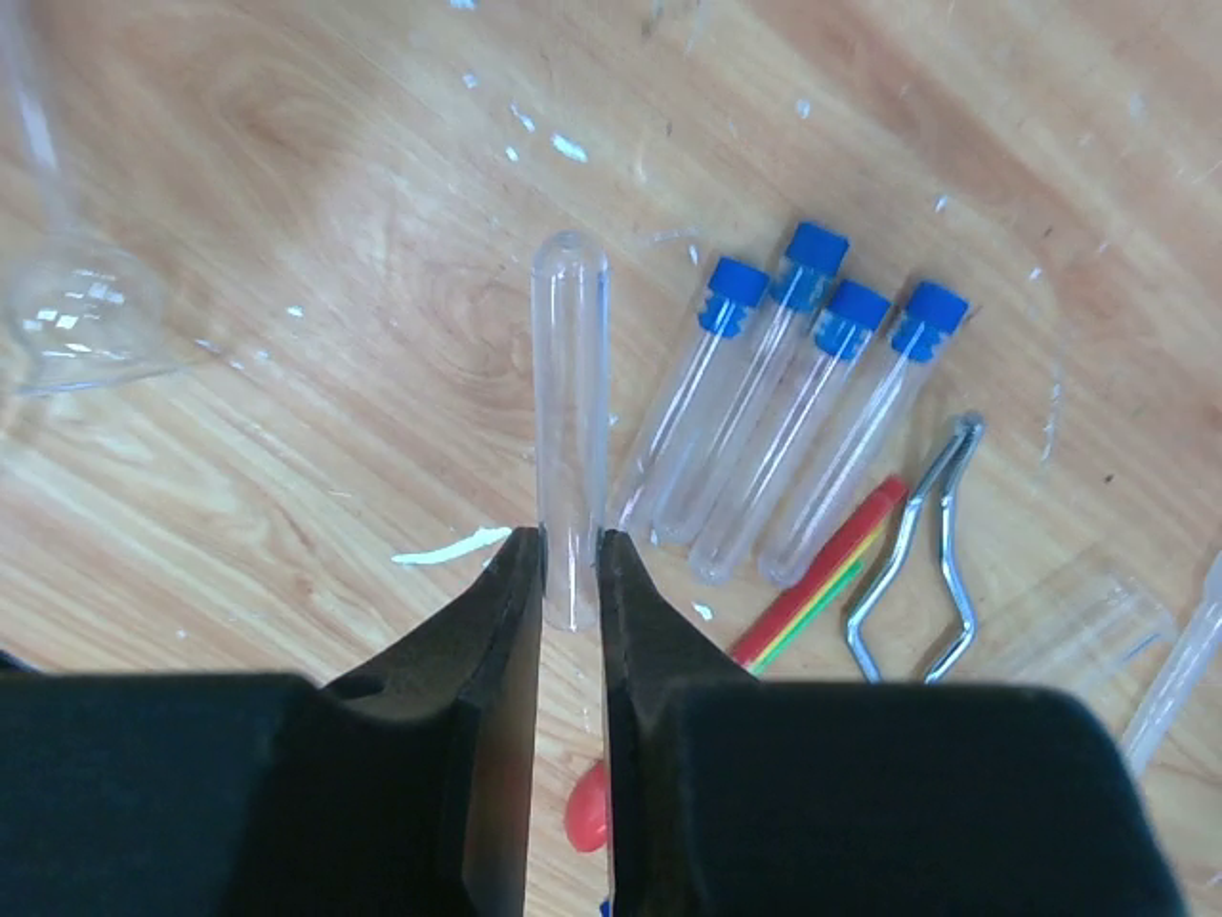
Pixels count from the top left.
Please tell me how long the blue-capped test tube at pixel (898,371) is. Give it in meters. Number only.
0.09
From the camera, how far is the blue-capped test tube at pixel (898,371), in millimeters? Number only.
185
